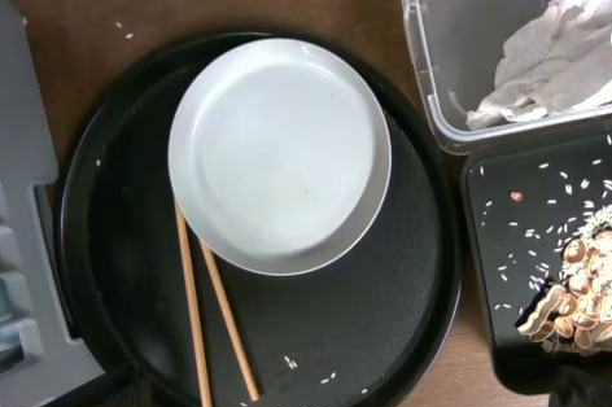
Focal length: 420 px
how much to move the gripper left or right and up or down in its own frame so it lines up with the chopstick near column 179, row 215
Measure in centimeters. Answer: 15.3 cm left, then 7.2 cm down
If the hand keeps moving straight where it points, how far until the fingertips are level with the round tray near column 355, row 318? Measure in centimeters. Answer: 22.6 cm
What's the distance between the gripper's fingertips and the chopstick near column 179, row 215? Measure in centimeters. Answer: 32.4 cm
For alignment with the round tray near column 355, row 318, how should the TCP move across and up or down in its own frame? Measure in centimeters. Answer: 0.5 cm right, then 14.6 cm down
